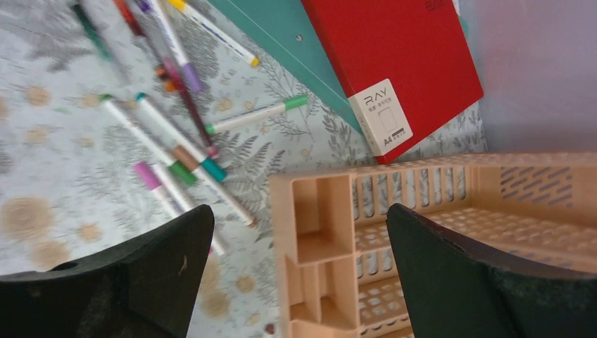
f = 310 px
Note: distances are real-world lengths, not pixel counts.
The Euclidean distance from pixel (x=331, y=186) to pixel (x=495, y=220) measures 227 mm.
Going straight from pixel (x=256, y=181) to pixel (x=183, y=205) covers 85 mm.
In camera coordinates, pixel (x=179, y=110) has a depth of 328 mm.
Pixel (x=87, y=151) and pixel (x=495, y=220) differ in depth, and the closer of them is pixel (x=87, y=151).
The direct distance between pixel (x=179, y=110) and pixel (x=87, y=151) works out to 98 mm.
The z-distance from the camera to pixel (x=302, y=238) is 371 mm.
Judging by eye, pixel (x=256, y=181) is 360 mm from the camera.
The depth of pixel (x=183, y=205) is 326 mm.
